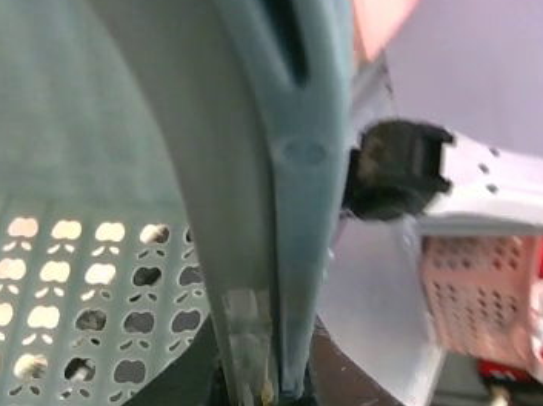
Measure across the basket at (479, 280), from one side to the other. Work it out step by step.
True span: about 15.2 cm
Edges: (427, 292), (528, 302)
Span in the image = sqrt((528 - 427)^2 + (302 - 292)^2) = 101 px
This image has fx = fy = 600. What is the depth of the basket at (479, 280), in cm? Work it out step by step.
Distance = focal length * true span / span in the image = 600 * 15.2 / 101 = 90.3 cm
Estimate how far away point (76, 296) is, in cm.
26.8
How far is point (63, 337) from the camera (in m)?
0.259
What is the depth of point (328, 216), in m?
0.071
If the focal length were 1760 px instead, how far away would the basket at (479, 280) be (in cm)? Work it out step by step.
Distance = focal length * true span / span in the image = 1760 * 15.2 / 101 = 264.9 cm
